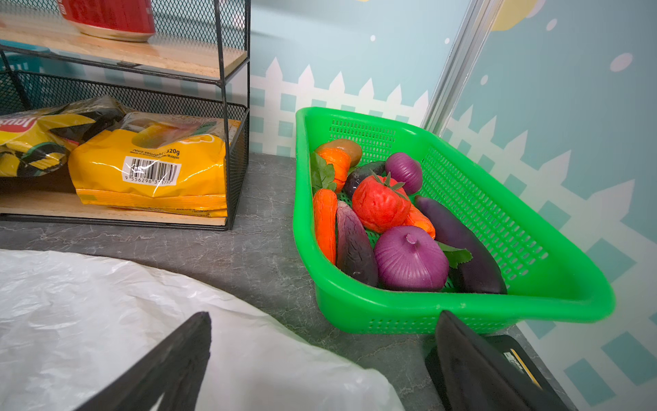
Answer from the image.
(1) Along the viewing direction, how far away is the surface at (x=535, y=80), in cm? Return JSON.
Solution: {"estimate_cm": 30.7}
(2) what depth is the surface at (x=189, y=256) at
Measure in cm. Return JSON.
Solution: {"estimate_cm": 24.3}
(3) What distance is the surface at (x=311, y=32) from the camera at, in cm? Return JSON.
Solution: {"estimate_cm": 39.8}
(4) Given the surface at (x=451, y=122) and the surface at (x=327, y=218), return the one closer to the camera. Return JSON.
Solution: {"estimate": "surface at (x=327, y=218)"}
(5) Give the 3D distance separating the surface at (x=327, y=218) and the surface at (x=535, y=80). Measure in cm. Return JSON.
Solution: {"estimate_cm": 32.8}
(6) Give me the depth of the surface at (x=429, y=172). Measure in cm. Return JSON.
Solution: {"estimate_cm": 41.0}
